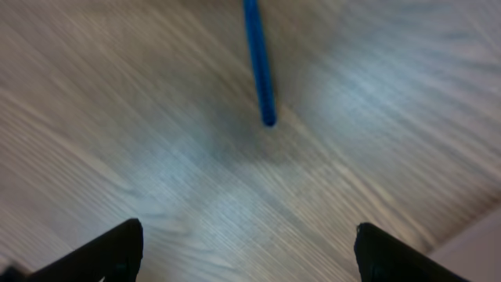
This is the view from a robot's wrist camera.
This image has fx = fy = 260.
the blue comb in-plane fingertip correction (cm; use signs: + is right and up) ... [1.3, 0.6]
the blue comb depth along approach from the jaw tips (cm) ... 12.7
